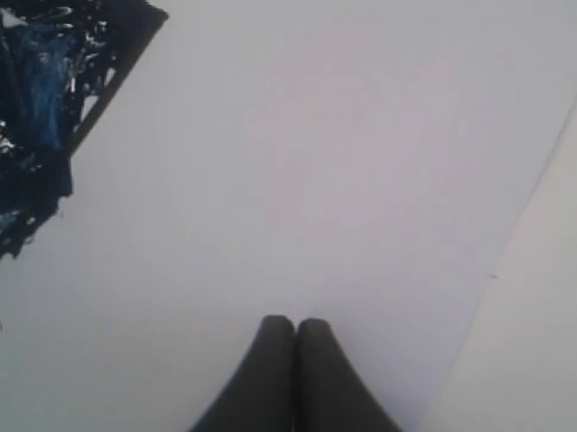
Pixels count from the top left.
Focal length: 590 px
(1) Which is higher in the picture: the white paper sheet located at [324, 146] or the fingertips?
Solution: The white paper sheet located at [324, 146] is higher in the picture.
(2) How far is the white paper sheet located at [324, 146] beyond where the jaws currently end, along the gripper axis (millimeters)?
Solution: It's 39 millimeters.
